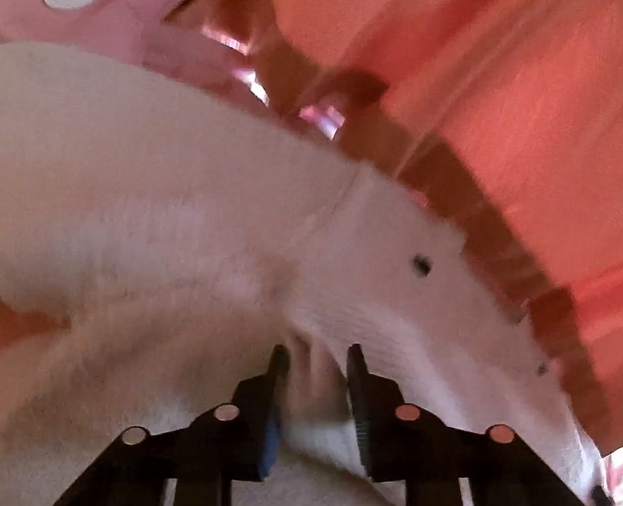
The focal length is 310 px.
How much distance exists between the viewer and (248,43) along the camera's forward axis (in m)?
0.21

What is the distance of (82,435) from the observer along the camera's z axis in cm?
6.8

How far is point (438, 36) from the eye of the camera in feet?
0.54

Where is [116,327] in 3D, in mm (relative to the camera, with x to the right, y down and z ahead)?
(-72, 26, 97)

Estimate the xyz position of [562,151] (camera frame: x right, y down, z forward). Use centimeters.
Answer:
(19.5, -8.4, 17.8)

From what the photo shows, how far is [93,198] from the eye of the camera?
11.7 centimetres

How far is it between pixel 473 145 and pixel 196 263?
21.3 cm

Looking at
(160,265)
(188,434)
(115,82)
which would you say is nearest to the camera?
(188,434)

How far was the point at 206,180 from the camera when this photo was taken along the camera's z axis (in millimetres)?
161

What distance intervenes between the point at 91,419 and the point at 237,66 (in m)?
0.27

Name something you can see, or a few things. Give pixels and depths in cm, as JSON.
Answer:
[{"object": "hanging orange cloth", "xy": [546, 94], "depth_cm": 15.7}, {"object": "white fleecy garment", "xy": [113, 196], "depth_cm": 12.4}]

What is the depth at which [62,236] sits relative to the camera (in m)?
0.10

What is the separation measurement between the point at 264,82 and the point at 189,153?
0.12m

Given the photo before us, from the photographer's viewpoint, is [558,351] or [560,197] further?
[558,351]

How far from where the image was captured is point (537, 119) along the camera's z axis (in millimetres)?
173

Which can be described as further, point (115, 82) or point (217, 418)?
point (115, 82)

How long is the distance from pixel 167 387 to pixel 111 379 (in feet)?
0.07

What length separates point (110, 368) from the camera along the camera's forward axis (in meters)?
0.09
